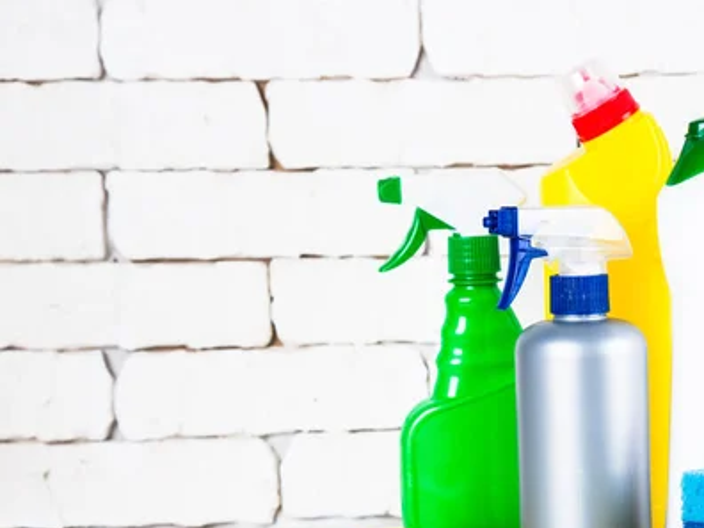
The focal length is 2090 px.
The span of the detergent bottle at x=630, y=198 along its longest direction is 0.28 meters.
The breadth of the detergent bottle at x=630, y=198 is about 0.07 meters.
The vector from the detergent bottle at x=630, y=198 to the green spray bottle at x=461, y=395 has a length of 0.16 meters.
